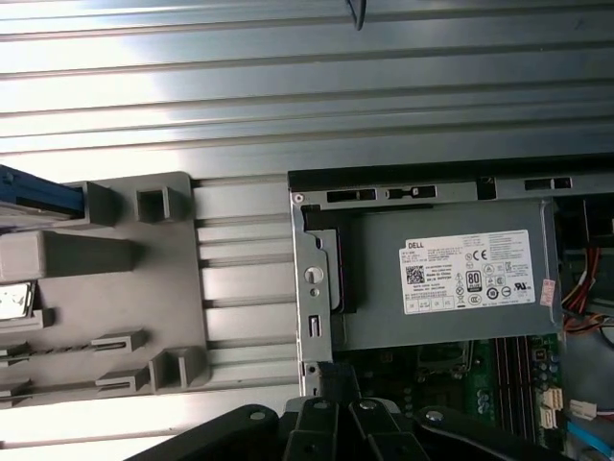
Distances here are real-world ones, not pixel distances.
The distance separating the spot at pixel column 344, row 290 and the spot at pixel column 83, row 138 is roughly 31.9 cm.
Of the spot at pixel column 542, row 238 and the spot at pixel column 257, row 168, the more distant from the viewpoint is the spot at pixel column 257, row 168.
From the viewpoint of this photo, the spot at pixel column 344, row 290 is 20.4 cm away.
